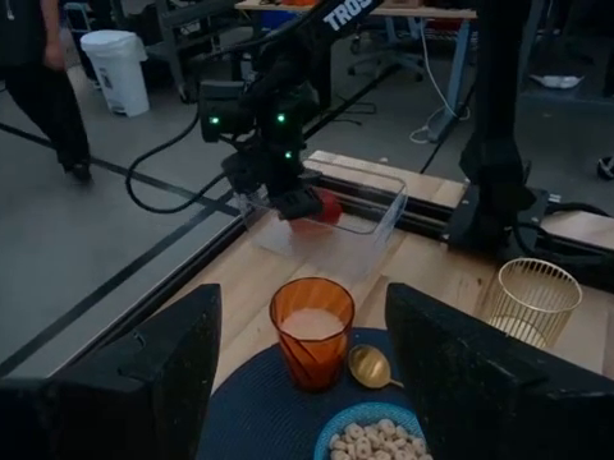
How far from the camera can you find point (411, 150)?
8.917 ft

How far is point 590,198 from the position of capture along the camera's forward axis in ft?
7.13

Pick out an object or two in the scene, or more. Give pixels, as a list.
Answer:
- fruit (329, 206)

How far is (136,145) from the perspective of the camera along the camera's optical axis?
301.5cm

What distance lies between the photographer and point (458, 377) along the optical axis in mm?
76

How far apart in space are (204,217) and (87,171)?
988mm

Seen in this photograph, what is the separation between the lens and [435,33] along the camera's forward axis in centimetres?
356.6

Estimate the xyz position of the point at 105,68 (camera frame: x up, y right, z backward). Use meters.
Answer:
(1.298, -1.614, -3.187)

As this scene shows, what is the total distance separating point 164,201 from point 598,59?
268.9 centimetres

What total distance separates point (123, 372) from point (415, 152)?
2.77 m

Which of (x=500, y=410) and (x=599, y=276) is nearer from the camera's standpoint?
(x=500, y=410)

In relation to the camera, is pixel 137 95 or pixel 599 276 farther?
pixel 137 95

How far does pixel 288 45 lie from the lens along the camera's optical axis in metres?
0.46

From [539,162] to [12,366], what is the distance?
2.80 metres

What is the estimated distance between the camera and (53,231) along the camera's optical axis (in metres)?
2.21

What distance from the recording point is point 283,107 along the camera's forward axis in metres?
0.50

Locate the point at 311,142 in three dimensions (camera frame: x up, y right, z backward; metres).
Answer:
(0.604, 0.024, -2.870)
